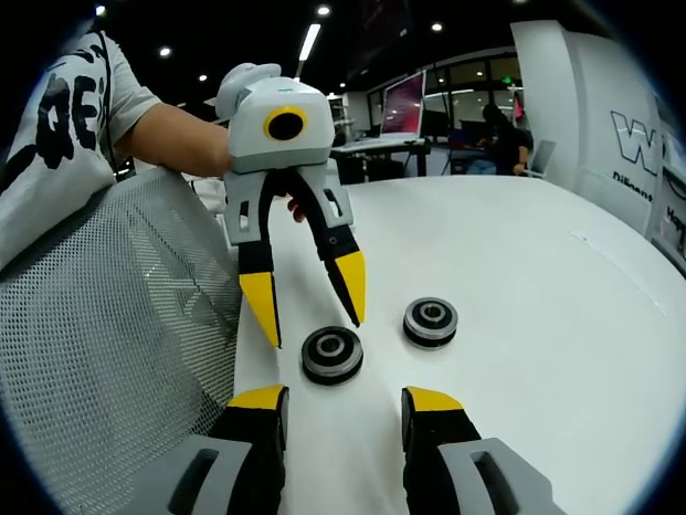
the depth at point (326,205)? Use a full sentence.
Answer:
Point (326,205) sits 16.7 centimeters from the camera.
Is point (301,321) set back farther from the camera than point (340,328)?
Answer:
Yes
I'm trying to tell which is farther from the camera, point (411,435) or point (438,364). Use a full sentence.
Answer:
Of point (411,435) and point (438,364), the camera is farther from point (438,364).
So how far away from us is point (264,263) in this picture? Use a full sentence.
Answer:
The range from the camera to point (264,263) is 14.5 centimeters.
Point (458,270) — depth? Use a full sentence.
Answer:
Point (458,270) has a depth from the camera of 24.1 centimeters.
